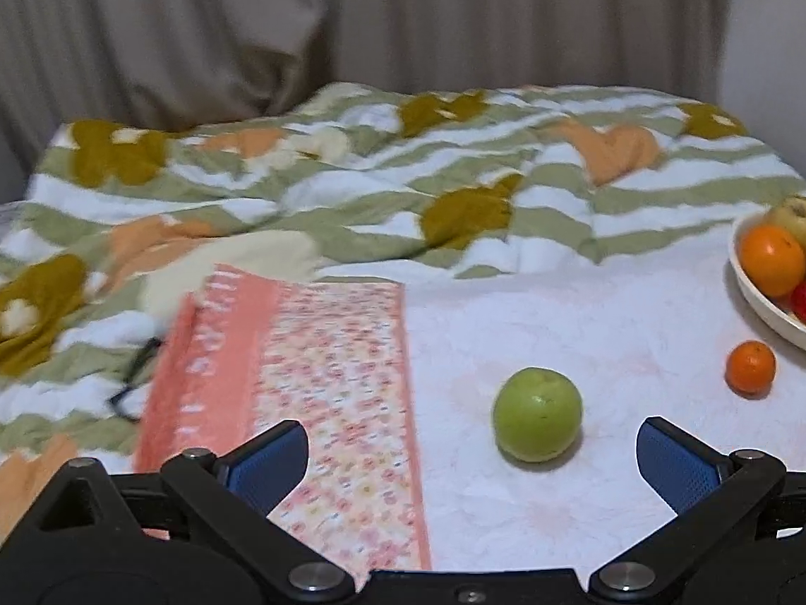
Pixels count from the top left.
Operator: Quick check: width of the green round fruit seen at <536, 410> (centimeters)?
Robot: About 5.0 centimeters
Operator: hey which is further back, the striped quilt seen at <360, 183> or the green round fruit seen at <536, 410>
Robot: The striped quilt
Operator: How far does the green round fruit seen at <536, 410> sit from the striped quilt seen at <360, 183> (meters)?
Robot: About 0.706 meters
